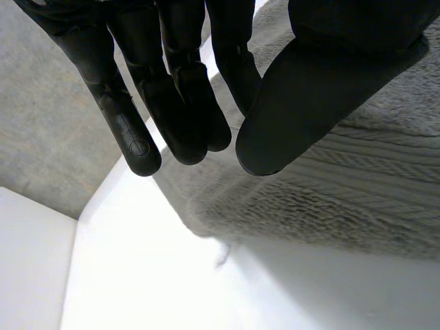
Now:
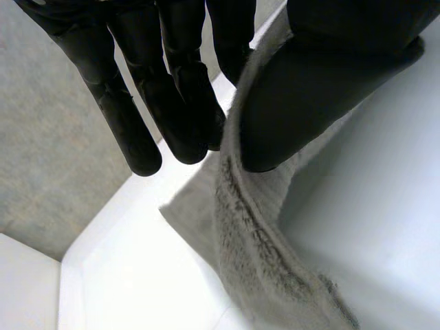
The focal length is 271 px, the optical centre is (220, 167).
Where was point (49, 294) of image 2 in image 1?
[63, 249]
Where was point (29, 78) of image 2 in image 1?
[20, 34]
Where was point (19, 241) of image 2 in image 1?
[38, 201]
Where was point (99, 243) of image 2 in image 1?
[106, 200]
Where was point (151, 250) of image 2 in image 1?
[143, 203]
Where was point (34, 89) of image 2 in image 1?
[27, 46]
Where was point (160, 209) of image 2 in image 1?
hidden
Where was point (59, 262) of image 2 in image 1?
[76, 220]
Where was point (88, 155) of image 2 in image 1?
[91, 114]
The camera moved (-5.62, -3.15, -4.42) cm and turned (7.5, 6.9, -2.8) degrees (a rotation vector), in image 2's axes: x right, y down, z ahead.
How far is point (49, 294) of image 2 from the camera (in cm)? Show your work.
Same point in image 1: (63, 249)
Lens distortion: small
With the camera's turn undone = (63, 249) rotated by (-7.5, -6.9, 2.8) degrees = (1, 289)
Shift in x = 1 - 49 = -48 px
Pixels from centre = 1 - 220 = -219 px
Depth = (focal length * move right - pixels from centre * move ahead) / shift = (271 * (-5.62) - (-219) * (-4.42)) / (-48) = (-1523.02 - 967.98) / (-48) = -2491 / (-48) = 51.9 cm
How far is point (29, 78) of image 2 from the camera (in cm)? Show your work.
Same point in image 1: (20, 34)
Lens distortion: small
With the camera's turn undone = (20, 34) rotated by (-7.5, -6.9, 2.8) degrees = (-15, 54)
Shift in x = -15 - 29 = -44 px
Pixels from centre = -15 - 220 = -235 px
Depth = (focal length * move right - pixels from centre * move ahead) / shift = (271 * (-5.62) - (-235) * (-4.42)) / (-44) = (-1523.02 - 1038.7) / (-44) = -2561.72 / (-44) = 58.2 cm
